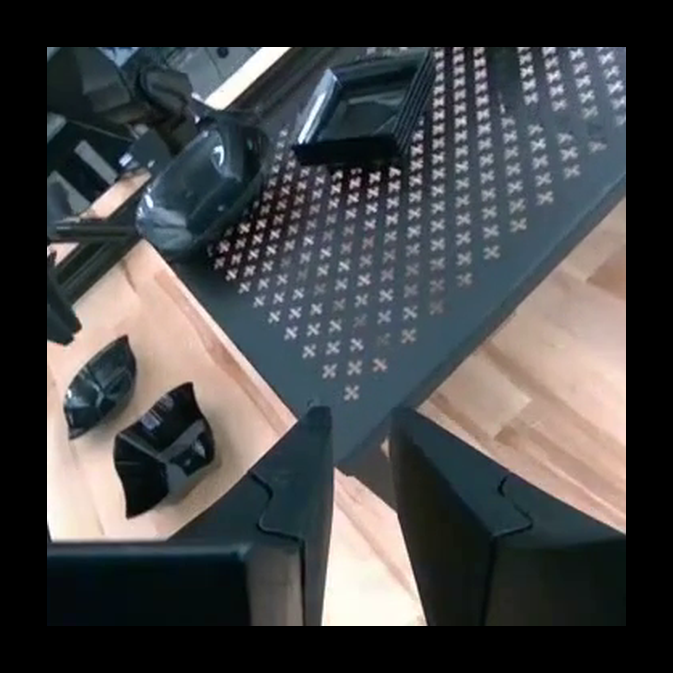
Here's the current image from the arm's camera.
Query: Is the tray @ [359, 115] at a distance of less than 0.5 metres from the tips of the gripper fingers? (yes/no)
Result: Yes
